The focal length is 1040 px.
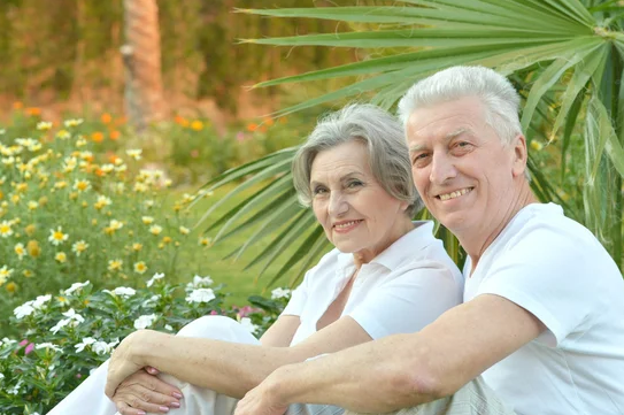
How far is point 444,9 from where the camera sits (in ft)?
10.6

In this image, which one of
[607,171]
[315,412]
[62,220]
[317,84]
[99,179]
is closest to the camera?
[315,412]

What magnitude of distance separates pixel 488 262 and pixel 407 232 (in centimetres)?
57

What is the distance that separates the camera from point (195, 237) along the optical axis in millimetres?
7191

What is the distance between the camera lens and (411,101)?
2303 millimetres

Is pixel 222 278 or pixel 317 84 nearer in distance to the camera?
pixel 222 278

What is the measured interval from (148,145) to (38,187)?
522 cm

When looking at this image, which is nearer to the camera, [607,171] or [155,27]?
[607,171]

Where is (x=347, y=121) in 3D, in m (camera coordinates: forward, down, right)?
(2.72, -0.23, 0.09)

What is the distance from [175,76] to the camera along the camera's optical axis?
554 inches

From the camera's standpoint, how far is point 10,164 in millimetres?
5214

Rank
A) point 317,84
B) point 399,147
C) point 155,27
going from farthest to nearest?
point 155,27 → point 317,84 → point 399,147

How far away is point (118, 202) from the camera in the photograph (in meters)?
5.36

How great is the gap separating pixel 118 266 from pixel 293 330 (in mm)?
1998

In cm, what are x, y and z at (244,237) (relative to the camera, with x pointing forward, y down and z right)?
(794, 23, -52)

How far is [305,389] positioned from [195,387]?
506 millimetres

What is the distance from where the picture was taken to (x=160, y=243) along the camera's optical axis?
16.9 feet

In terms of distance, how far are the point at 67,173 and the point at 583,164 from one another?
96.3 inches

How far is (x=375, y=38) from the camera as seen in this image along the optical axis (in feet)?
10.5

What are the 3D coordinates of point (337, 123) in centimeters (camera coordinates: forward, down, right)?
(275, -22, 7)

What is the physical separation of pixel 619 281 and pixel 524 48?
1242 mm

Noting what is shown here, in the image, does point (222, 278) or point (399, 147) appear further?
point (222, 278)

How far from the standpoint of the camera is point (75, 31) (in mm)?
14722
